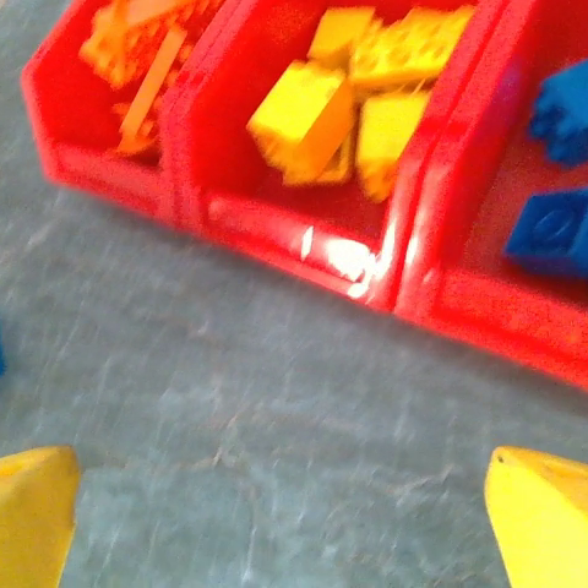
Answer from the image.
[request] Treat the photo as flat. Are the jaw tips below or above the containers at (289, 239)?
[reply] below
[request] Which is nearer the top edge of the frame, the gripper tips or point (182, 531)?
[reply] the gripper tips
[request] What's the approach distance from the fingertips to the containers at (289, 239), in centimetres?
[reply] 14.1 cm
